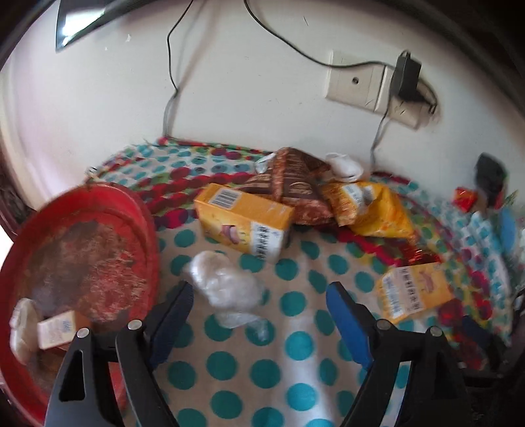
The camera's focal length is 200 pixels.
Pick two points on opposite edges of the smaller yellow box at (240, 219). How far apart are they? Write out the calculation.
Actual size ~ 5.3 cm
Edges: (232, 246), (249, 193)
Size in the image = sqrt((249 - 232)**2 + (246 - 193)**2) = 56 px
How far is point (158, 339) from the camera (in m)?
0.064
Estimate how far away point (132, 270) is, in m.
0.171
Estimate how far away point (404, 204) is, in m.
0.270
